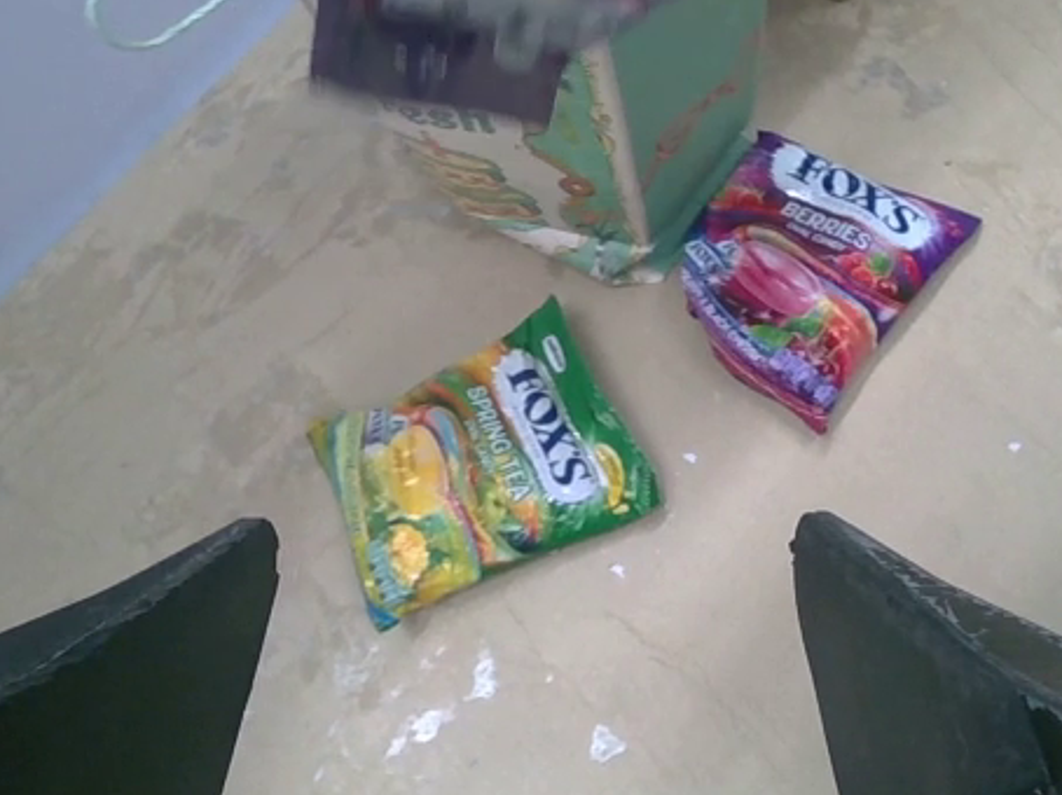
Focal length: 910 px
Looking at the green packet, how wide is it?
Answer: 152 mm.
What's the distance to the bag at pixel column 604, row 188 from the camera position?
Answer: 455 mm.
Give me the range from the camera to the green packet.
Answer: 478 mm.
